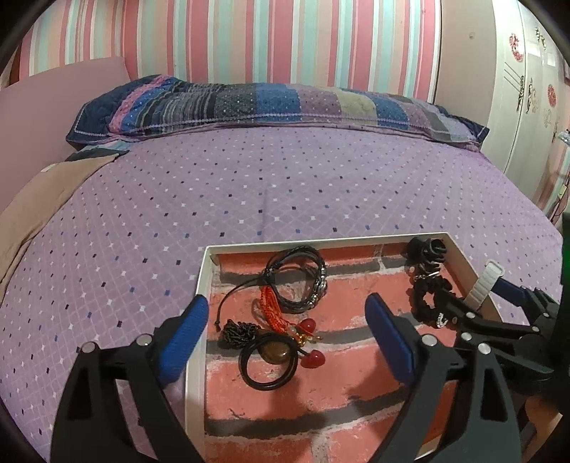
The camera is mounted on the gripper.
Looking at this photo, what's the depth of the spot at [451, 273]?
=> 24.4 centimeters.
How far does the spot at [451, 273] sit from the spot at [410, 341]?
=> 25.9 centimeters.
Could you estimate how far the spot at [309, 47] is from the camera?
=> 101.1 centimeters.
